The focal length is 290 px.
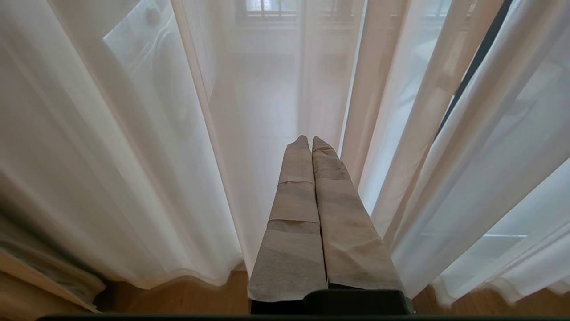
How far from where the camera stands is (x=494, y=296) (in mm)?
1097

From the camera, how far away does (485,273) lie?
105.5cm

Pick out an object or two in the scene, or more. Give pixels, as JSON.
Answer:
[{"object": "wooden floor", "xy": [192, 297]}]

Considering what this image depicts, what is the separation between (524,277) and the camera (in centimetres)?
103.3

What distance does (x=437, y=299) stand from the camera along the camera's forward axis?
112.1 cm

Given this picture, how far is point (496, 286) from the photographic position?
43.64 inches

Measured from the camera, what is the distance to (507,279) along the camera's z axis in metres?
1.078

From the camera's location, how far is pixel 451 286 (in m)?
1.107
